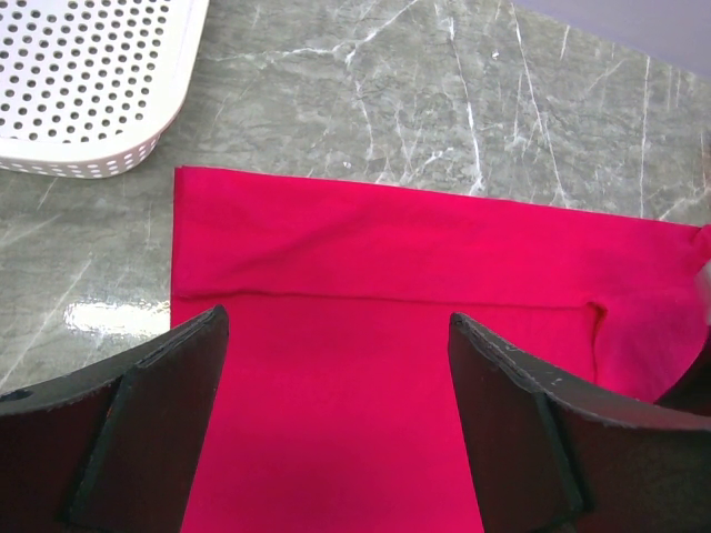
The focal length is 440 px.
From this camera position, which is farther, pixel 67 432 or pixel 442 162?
pixel 442 162

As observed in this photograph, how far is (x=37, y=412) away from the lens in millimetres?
62

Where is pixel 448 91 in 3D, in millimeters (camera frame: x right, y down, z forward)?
(102, -192, 468)

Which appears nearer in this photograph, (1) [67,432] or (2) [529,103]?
(1) [67,432]

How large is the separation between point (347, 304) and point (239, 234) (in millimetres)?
105

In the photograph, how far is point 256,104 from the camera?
1.263ft

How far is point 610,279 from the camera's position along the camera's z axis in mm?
475

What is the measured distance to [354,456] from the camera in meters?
0.340

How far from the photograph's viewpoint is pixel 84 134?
0.323m

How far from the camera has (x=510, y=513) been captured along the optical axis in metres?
0.091

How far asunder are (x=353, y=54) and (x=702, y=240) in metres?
0.491

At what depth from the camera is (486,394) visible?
107 mm

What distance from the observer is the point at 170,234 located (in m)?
0.333

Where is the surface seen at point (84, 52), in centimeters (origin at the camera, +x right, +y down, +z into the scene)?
(-21.2, -17.1, 33.9)

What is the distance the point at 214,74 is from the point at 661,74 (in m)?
0.624

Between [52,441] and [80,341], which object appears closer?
[52,441]

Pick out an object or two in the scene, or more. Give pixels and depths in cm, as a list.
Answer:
- shirt (444,245): 41.2 cm

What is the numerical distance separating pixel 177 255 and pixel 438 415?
25.1cm
